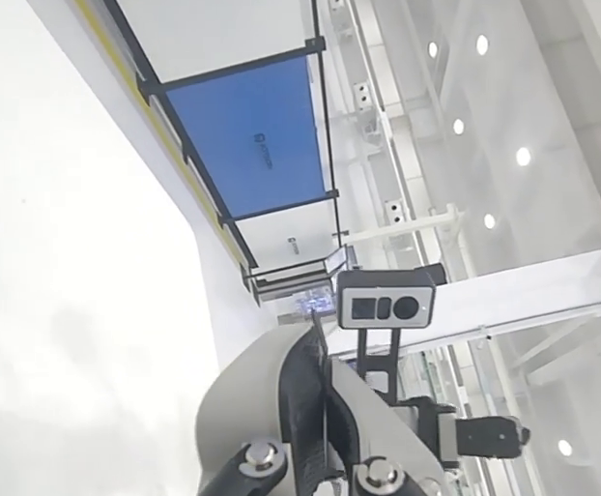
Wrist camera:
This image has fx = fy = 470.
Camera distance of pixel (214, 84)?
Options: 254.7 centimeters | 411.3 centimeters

254.7 centimeters

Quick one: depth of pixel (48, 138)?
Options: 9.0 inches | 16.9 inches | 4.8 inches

16.9 inches

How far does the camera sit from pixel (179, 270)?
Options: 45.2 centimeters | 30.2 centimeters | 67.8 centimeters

67.8 centimeters

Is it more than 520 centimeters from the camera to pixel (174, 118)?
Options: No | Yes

No

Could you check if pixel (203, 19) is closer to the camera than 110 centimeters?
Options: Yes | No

No

